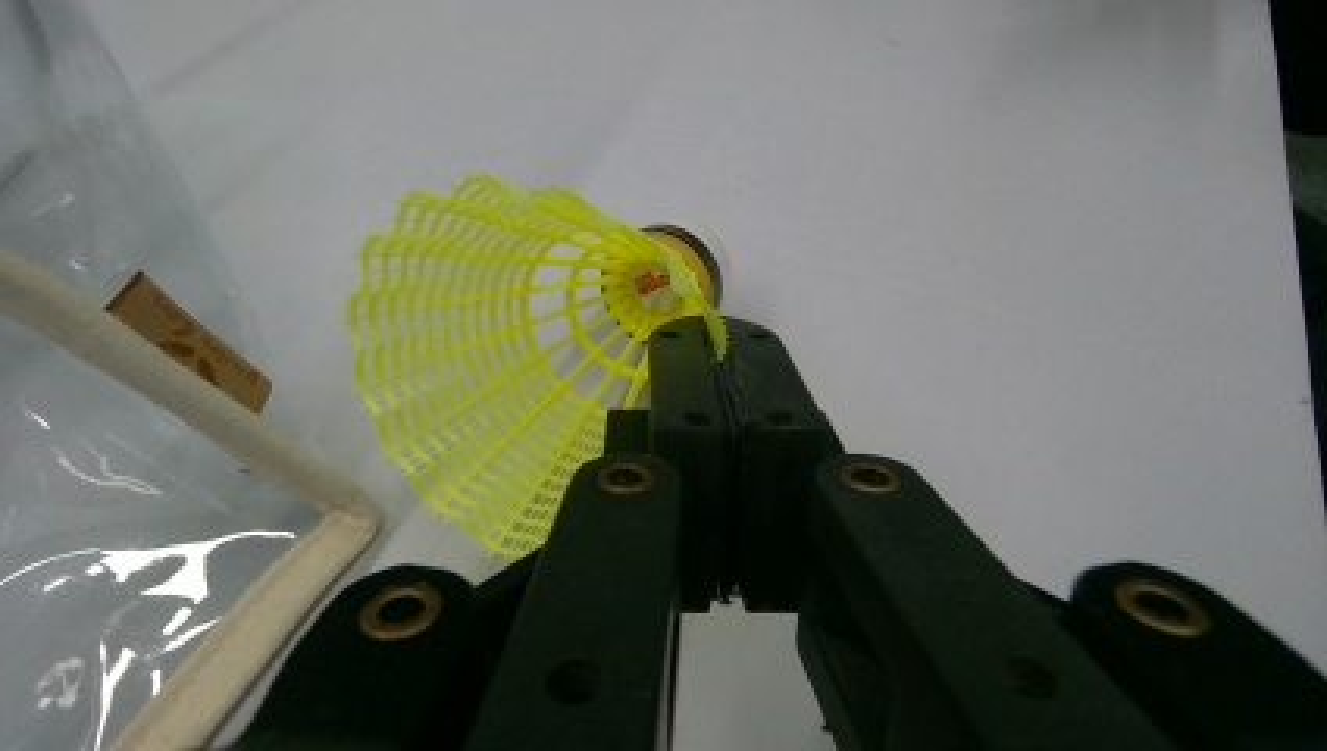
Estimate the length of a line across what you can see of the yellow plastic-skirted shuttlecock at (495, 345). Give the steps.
True size ≈ 6.5 cm
Opposite edges: (391, 454), (617, 220)
Apparent size = sqrt((617 - 391)^2 + (454 - 220)^2) = 325 px
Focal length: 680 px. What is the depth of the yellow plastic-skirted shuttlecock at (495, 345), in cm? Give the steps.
Distance from the camera = focal length * true size / apparent size = 680 * 6.5 / 325 = 13.6 cm
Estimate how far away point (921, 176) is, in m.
0.20
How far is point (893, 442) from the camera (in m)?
0.14
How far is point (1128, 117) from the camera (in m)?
0.21
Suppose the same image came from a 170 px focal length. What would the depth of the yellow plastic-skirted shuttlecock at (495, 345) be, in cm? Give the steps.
Distance from the camera = focal length * true size / apparent size = 170 * 6.5 / 325 = 3.4 cm
